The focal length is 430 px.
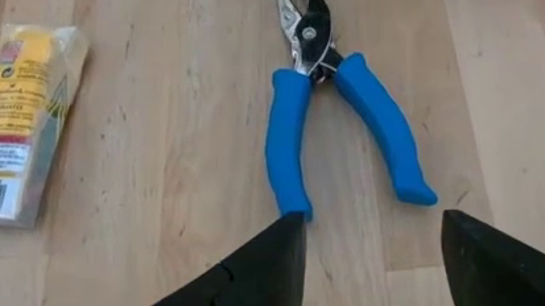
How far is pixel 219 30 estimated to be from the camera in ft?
0.74

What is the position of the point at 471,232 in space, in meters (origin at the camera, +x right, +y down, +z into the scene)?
(0.042, 0.017, 0.084)

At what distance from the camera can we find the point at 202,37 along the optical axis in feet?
0.74

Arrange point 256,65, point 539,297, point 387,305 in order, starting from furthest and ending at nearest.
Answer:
point 256,65 → point 387,305 → point 539,297

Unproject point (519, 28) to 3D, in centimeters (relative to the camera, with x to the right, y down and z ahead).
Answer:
(12.3, -6.2, 19.7)

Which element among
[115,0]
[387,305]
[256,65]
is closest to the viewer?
[387,305]

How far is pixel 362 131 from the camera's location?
19.1cm

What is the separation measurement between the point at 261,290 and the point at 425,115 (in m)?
0.15

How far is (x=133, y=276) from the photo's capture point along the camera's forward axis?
0.18 m

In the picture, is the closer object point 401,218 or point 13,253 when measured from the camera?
point 401,218

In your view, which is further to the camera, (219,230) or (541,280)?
(219,230)

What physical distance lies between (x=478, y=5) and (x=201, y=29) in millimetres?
143

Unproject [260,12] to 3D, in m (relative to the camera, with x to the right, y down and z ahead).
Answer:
(-0.005, -0.073, 0.226)

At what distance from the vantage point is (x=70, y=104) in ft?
0.73

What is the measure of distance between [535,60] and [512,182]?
0.214 ft

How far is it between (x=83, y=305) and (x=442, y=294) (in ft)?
0.47

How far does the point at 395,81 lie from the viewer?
197 mm

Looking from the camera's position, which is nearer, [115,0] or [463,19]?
[463,19]

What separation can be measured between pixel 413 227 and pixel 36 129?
16.7 centimetres

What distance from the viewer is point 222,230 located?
18.5 centimetres

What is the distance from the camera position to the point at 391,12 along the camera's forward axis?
21.3cm

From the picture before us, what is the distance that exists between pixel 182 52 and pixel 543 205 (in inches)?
7.22

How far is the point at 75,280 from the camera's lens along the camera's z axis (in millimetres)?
188
